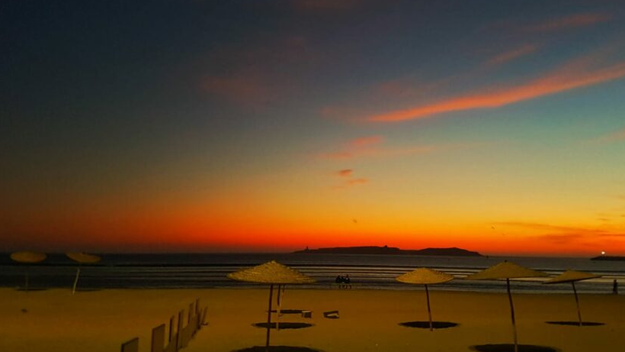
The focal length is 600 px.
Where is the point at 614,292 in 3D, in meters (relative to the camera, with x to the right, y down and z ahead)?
(21.10, 8.16, 41.37)

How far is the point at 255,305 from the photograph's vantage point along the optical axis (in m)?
28.1

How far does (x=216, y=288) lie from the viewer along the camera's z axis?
1754 inches

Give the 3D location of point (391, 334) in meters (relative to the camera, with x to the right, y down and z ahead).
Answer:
(2.34, 4.67, 17.82)

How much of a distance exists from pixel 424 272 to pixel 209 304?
46.5 feet

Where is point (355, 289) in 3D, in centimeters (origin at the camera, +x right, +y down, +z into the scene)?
(324, 847, 4524)

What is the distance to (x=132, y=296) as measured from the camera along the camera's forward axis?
109ft

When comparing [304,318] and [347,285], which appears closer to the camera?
[304,318]

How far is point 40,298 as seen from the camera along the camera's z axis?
30996 millimetres

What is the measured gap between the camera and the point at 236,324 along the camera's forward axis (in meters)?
19.7

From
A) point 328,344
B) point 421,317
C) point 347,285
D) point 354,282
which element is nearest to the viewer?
point 328,344

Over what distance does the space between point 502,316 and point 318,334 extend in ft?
32.7

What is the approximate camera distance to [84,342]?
51.3ft

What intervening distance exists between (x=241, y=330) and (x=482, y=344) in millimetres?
7083

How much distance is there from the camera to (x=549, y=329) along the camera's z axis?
747 inches

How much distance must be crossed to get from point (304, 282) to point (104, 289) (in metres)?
31.1

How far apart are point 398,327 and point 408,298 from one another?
15.9 m

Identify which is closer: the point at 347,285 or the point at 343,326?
the point at 343,326

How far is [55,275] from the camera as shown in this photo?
7355 cm

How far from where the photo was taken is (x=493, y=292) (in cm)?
4269

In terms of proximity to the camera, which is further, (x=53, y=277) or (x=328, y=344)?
(x=53, y=277)

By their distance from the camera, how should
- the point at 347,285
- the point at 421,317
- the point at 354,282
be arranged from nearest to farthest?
the point at 421,317 < the point at 347,285 < the point at 354,282

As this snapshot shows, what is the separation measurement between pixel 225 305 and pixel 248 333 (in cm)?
1086
